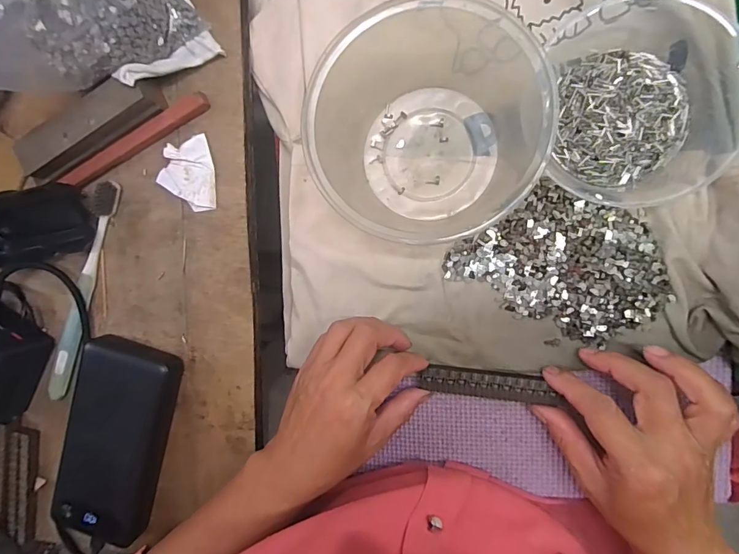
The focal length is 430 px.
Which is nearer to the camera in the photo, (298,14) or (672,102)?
(672,102)

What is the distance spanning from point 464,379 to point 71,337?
309 mm

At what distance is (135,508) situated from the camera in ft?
1.087

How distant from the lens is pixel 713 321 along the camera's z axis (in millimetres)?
285

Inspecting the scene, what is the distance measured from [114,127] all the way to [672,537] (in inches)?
17.77

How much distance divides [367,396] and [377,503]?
0.072 metres

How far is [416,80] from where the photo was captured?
1.061 feet

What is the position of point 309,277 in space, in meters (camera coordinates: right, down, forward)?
(-0.047, 0.001, 0.333)

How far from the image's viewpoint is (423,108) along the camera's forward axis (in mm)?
326

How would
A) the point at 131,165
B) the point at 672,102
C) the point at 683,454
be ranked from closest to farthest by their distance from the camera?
the point at 683,454, the point at 672,102, the point at 131,165

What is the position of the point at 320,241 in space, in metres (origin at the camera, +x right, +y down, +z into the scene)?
(-0.038, -0.028, 0.329)

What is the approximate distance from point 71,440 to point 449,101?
1.269 feet

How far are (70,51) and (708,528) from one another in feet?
1.689

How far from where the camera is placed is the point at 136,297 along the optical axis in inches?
13.17

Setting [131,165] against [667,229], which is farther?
[131,165]

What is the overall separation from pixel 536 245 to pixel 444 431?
15.7 cm

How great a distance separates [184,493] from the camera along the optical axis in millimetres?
349

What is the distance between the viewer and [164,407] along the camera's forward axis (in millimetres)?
324

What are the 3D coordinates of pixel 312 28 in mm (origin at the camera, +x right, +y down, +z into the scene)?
(-43, -187, 322)

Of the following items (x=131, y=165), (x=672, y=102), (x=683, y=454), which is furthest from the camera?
(x=131, y=165)

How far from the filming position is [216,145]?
317 millimetres

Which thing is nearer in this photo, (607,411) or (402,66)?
(607,411)

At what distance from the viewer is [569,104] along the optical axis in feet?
0.963
